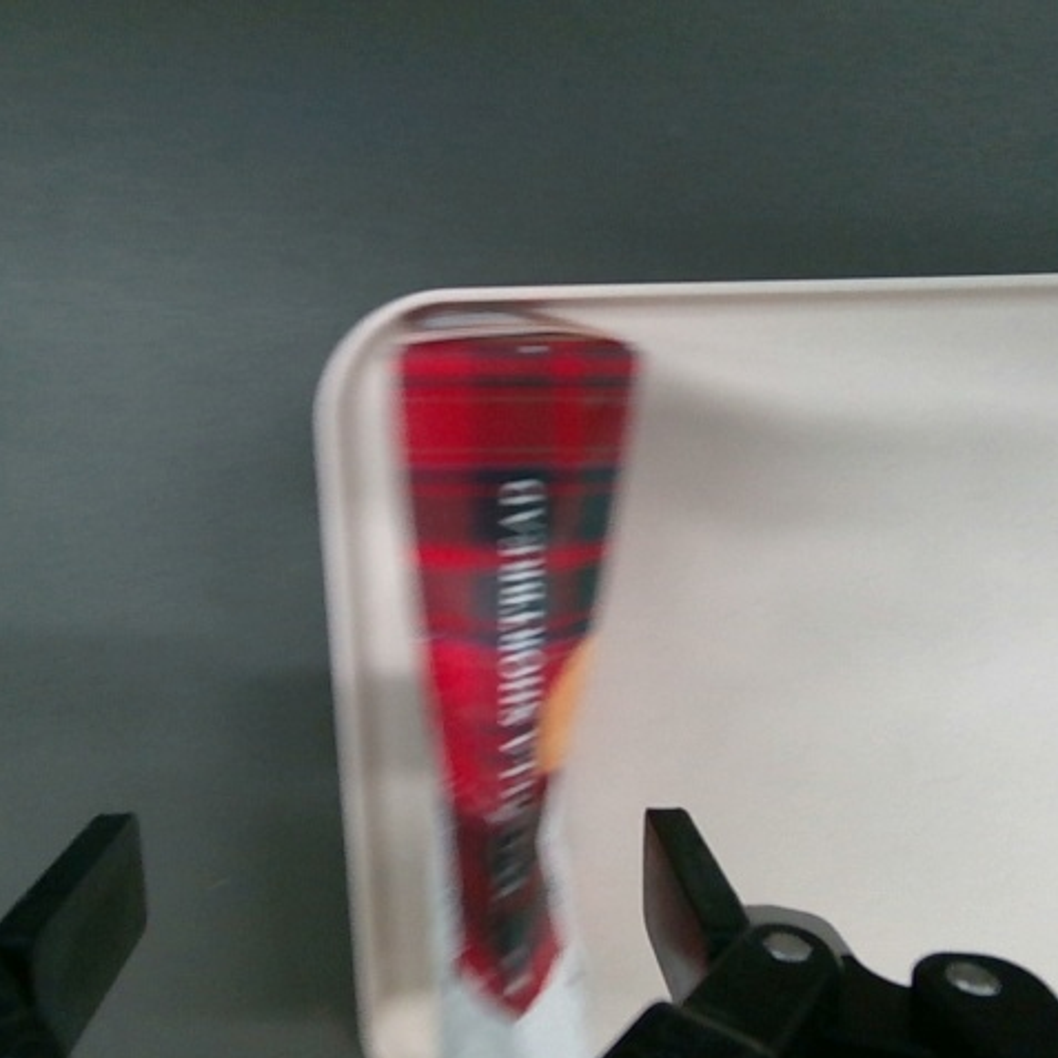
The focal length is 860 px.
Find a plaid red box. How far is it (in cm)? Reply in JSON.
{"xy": [517, 646], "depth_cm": 13.7}
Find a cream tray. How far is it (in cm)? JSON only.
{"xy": [888, 580], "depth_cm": 26.1}
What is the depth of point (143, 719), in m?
0.259
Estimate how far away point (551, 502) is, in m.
0.133
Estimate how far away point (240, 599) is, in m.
0.251
